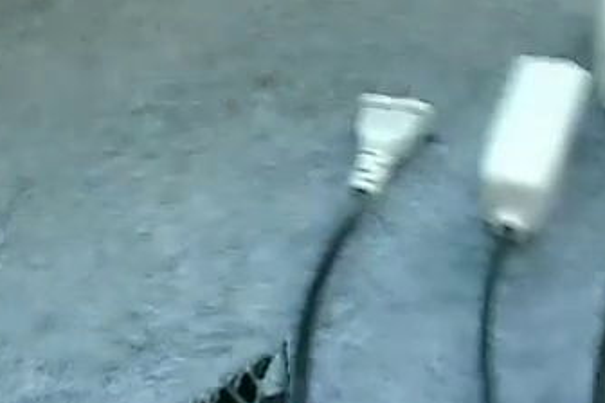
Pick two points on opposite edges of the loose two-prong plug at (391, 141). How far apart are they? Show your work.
Physical size: about 2.8 cm
Opposite edges: (387, 181), (396, 97)
Apparent size = sqrt((396 - 387)^2 + (181 - 97)^2) = 84 px
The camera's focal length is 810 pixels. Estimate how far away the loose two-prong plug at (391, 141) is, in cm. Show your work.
Depth = focal length * physical size / apparent size = 810 * 2.8 / 84 = 27.0 cm
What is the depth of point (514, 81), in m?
0.235
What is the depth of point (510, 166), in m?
0.228
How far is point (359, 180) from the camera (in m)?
0.257
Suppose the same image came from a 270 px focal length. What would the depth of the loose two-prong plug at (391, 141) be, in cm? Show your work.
Depth = focal length * physical size / apparent size = 270 * 2.8 / 84 = 9.0 cm
